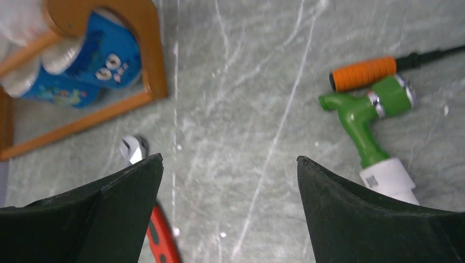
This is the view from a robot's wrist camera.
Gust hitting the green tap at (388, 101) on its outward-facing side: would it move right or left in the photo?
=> left
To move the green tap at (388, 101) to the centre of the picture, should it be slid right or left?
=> left
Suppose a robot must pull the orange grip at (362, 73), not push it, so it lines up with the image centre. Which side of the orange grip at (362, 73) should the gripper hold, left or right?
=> left
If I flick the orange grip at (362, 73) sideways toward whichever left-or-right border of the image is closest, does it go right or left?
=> right
